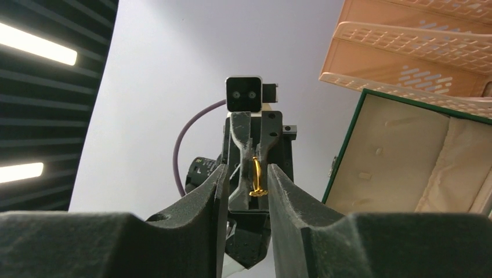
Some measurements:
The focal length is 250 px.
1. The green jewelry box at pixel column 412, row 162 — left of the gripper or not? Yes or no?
no
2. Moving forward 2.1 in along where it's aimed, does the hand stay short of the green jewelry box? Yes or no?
yes
